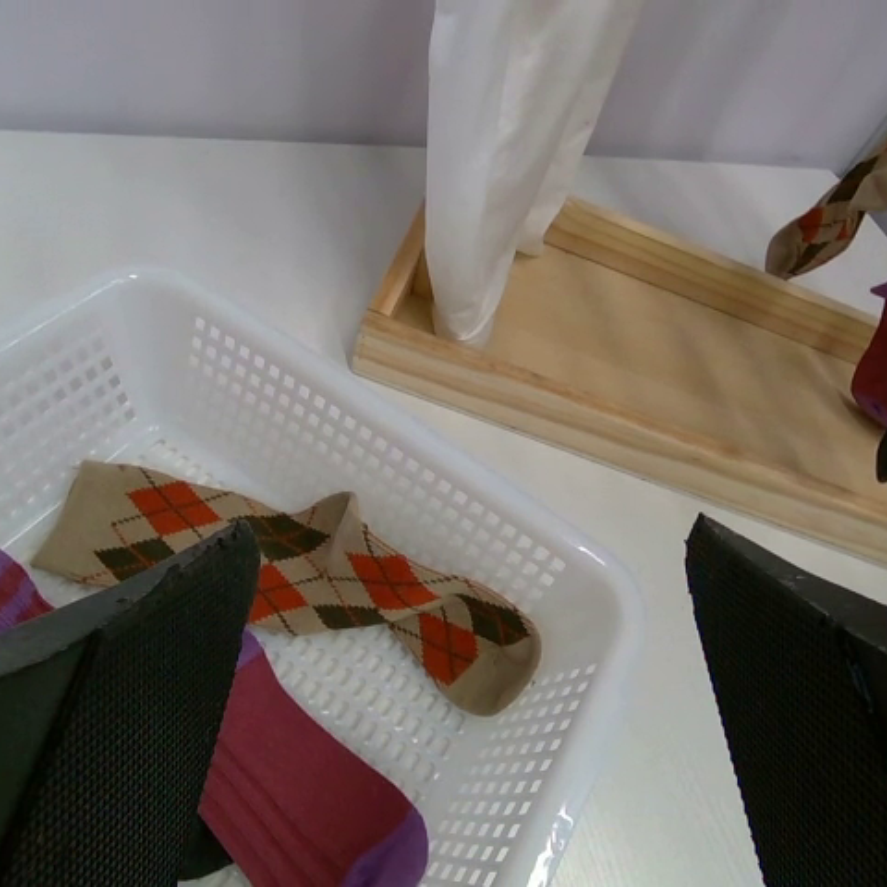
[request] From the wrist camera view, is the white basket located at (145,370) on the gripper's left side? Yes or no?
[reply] Yes
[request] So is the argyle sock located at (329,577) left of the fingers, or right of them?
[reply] Left
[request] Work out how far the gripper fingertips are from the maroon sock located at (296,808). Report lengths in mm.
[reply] 264 mm
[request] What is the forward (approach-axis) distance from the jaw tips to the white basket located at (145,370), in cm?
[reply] 22.3 cm
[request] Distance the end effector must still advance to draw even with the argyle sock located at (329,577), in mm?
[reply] 121 mm
